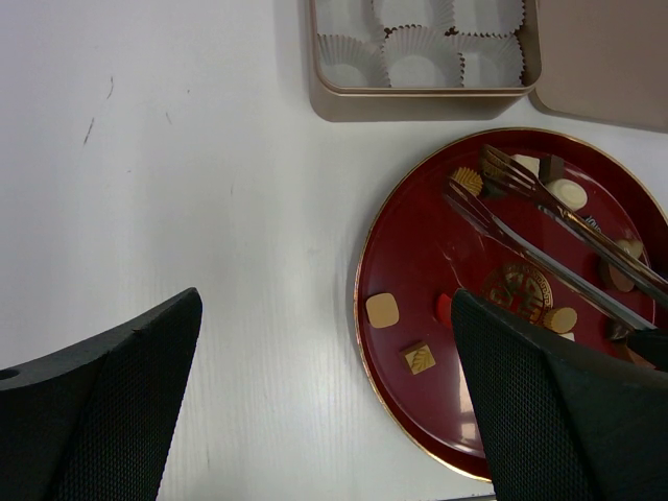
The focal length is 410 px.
Q1. If the lid were pushed toward the left edge of the photo, would it get horizontally farther from the tan square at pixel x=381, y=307?
(A) no
(B) yes
A1. (A) no

Q2. Which of the lid or the tan square could be slid right, as the camera sees it, without getting any closer to the other?
(A) the lid
(B) the tan square
A2. (A) the lid

Q3. With scissors working down from the picture's top, which of the lid or the tan square do they reach first?
(A) the lid
(B) the tan square
A3. (A) the lid

Q4. Starting a slow upward pan at the bottom of the picture, which would a viewer see before the other: the tan square or the lid?
(A) the tan square
(B) the lid
A4. (A) the tan square

